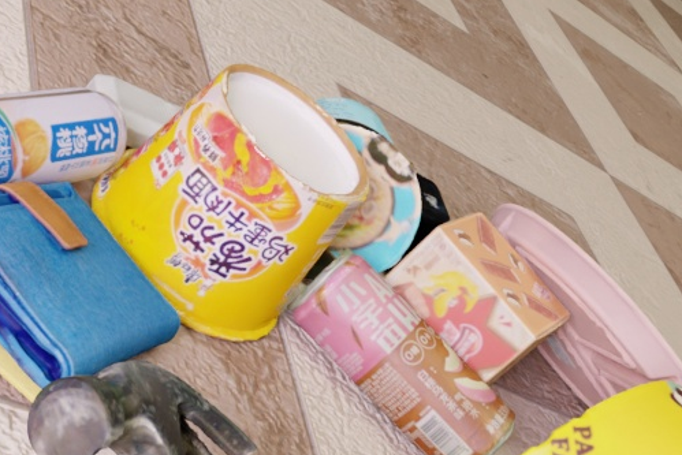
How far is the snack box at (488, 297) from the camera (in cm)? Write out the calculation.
Edges: (429, 235), (532, 349)
Real size ≈ 10.1 cm
Apparent size = √((532 - 429)² + (349 - 235)²) = 154 px
Focal length ≈ 1250 px
Depth = focal length × real size / apparent size = 1250 × 10.1 / 154 = 82.0 cm
